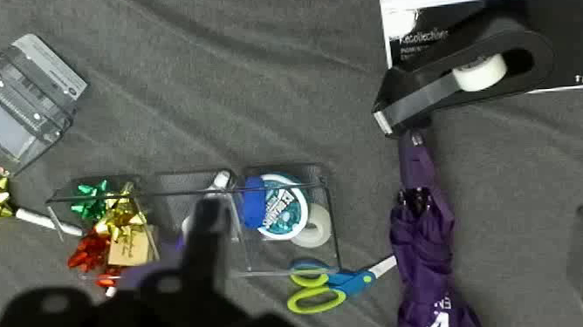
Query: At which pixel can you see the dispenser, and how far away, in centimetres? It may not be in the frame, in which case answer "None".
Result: (469, 55), 55.4 centimetres
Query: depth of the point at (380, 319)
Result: 87.7 centimetres.
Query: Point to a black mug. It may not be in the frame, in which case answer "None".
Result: None
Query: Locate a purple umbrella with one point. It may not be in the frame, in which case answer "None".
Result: (435, 277)
